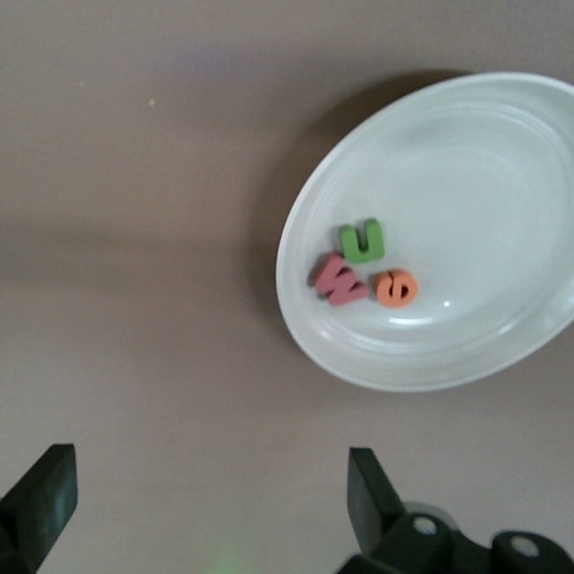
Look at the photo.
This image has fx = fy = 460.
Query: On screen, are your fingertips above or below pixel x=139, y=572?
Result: Above
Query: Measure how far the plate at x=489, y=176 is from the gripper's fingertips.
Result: Approx. 0.210 metres
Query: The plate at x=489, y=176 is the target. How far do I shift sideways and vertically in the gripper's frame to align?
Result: Right by 0.146 metres, up by 0.111 metres
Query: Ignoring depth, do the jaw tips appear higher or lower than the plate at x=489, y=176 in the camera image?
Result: Lower
